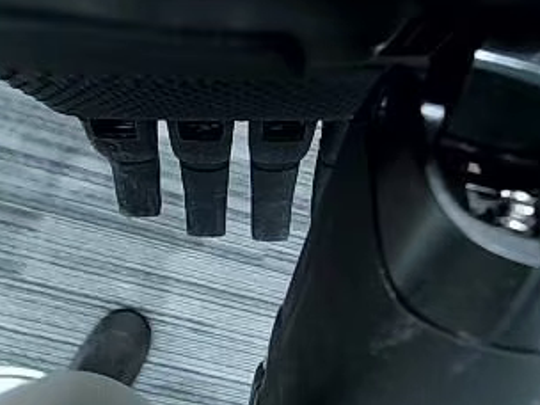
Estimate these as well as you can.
[INFO] distance from camera to the surface at (336, 349): 63 mm
[INFO] the surface at (162, 91) to the surface at (210, 258) straight line: 498 mm
[INFO] the surface at (210, 258) behind the surface at (402, 262) (depth): 516 mm
[INFO] range to the surface at (162, 91): 79 mm
[INFO] 3D dist the surface at (146, 230) to the surface at (402, 262): 531 mm
[INFO] distance from the surface at (336, 349) to the surface at (38, 68): 51 mm
